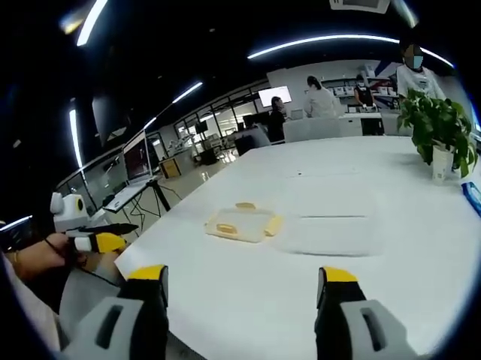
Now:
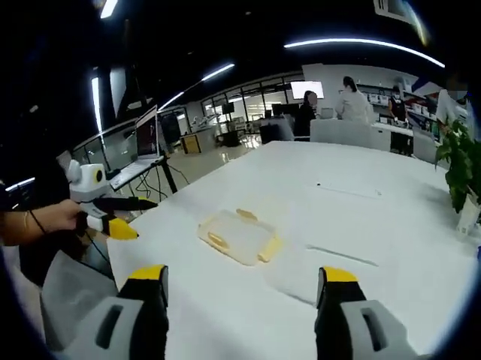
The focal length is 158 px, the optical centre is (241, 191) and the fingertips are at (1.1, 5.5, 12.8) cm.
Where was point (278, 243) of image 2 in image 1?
[279, 220]
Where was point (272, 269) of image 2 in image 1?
[279, 240]
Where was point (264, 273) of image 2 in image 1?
[272, 244]
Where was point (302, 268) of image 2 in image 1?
[303, 232]
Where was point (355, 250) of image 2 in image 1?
[342, 212]
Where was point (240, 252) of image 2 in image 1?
[248, 233]
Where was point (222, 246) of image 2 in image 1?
[232, 232]
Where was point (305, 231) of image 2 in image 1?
[298, 207]
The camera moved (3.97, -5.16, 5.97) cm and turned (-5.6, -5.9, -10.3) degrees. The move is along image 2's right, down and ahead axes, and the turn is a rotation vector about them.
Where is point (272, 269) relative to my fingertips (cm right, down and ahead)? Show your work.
In image 1: (279, 240)
Lens distortion: too large to triangulate
Depth by eye ≈ 24.5 cm
Right of the camera ≈ 5.2 cm
Down from the camera ≈ 13.4 cm
Offset = (right, down, depth) - fingertips = (5.2, 13.4, 24.5) - (1.1, 5.5, 12.8) = (4.1, 7.9, 11.7) cm
Between the fingers? no
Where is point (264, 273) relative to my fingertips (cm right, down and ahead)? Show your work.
In image 1: (272, 244)
Lens distortion: too large to triangulate
Depth by eye ≈ 24.3 cm
Right of the camera ≈ 3.8 cm
Down from the camera ≈ 14.0 cm
Offset = (right, down, depth) - fingertips = (3.8, 14.0, 24.3) - (1.1, 5.5, 12.8) = (2.7, 8.5, 11.5) cm
Between the fingers? no
